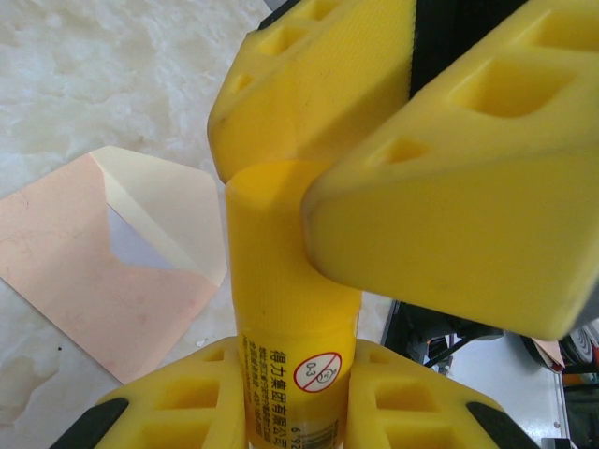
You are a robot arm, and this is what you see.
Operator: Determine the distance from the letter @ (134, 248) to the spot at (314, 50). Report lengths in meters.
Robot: ~0.271 meters.
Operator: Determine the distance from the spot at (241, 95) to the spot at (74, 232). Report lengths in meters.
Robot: ~0.258 meters.
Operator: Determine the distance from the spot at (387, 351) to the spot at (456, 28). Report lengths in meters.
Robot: ~0.085 meters.
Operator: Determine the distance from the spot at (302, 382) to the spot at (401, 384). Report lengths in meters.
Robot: ~0.020 meters.
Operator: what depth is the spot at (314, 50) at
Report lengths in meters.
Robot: ~0.075 meters.
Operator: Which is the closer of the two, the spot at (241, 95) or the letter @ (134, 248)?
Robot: The spot at (241, 95).
